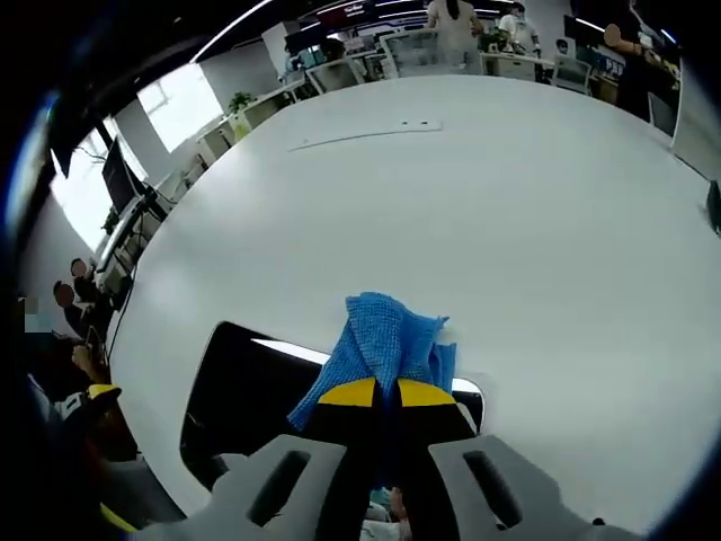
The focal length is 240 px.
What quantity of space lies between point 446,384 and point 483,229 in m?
0.131

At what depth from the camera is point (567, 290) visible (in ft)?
0.433

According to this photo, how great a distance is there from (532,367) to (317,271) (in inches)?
7.11

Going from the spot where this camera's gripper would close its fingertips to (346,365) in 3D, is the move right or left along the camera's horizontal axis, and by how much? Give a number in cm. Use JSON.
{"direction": "left", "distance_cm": 2.5}

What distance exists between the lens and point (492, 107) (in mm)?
349

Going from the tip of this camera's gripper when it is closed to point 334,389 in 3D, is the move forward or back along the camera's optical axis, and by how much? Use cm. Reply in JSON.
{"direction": "back", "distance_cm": 3.5}

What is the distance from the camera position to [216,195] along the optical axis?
409 millimetres

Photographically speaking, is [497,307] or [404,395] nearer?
[404,395]

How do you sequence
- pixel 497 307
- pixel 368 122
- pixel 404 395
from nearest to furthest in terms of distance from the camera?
pixel 404 395 → pixel 497 307 → pixel 368 122

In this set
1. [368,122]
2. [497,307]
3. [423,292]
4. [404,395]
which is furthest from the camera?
[368,122]

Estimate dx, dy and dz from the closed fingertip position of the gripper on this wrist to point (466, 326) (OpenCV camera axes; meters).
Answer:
(0.049, -0.022, 0.014)

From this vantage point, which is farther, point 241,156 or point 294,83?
point 294,83

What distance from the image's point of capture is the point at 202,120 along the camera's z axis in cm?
286.5

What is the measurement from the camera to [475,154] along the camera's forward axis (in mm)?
252

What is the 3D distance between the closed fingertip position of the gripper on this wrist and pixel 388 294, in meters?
0.058

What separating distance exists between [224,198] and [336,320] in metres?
0.379

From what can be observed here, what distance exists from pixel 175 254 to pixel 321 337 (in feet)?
1.239

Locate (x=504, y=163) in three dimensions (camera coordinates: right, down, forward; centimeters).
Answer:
(15.7, -13.1, 23.0)

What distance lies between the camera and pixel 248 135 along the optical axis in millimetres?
730

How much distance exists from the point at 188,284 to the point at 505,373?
36.2cm

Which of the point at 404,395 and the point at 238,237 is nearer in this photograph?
the point at 404,395

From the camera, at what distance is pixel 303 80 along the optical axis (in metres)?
2.541

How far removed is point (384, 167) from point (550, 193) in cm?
19.9

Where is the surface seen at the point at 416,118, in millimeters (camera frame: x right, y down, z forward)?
(78, -280, 359)

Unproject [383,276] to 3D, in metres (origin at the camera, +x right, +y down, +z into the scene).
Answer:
(0.008, 0.002, 0.180)

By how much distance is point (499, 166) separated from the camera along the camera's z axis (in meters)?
0.230

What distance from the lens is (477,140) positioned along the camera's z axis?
10.79 inches
